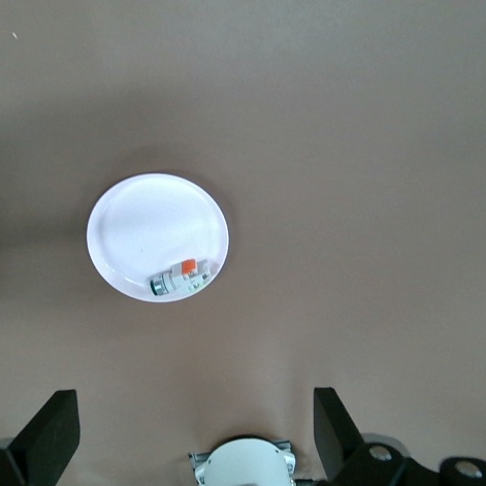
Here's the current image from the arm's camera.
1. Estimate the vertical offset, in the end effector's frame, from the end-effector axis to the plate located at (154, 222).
Up 0.053 m
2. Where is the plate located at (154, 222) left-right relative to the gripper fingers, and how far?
Left 0.075 m
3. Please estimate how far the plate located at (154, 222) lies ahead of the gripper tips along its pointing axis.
0.371 m
